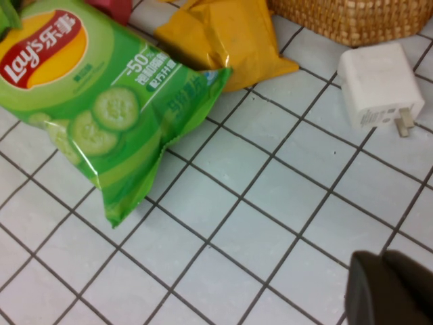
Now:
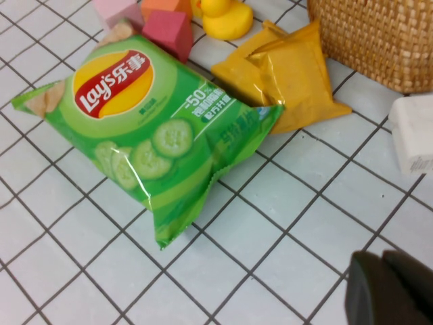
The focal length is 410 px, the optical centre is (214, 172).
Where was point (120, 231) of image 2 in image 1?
[70, 211]
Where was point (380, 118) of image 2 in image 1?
[329, 74]
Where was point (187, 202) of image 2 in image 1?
[136, 176]
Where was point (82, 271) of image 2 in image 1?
[32, 257]
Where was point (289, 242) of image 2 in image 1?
[245, 207]
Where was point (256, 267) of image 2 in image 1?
[213, 236]
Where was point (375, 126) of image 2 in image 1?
[324, 83]
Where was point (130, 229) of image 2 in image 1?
[80, 208]
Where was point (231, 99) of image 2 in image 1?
[176, 65]
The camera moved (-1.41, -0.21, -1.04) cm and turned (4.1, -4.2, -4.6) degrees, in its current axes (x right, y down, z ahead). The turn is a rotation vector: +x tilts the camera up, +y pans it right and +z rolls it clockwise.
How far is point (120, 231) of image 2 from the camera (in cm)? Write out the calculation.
In image 1: (70, 211)
Lens distortion: small
Corrected for the turn = (70, 211) rotated by (-4.1, 4.2, 4.6) degrees = (98, 229)
Disparity in x = 98 - 120 = -22 px
Pixels from centre = 98 - 214 = -116 px
Depth = (focal length × move right - pixels from centre × move ahead) / disparity = (410 × (-1.41) - (-116) × (-1.04)) / (-22) = (-578.1 - 120.64) / (-22) = -698.74 / (-22) = 31.8 cm
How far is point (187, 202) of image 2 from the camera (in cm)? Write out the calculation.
In image 1: (136, 176)
Lens distortion: small
Corrected for the turn = (136, 176) rotated by (-4.1, 4.2, 4.6) degrees = (165, 200)
Disparity in x = 165 - 187 = -22 px
Pixels from centre = 165 - 214 = -49 px
Depth = (focal length × move right - pixels from centre × move ahead) / disparity = (410 × (-1.41) - (-49) × (-1.04)) / (-22) = (-578.1 - 50.96) / (-22) = -629.06 / (-22) = 28.6 cm
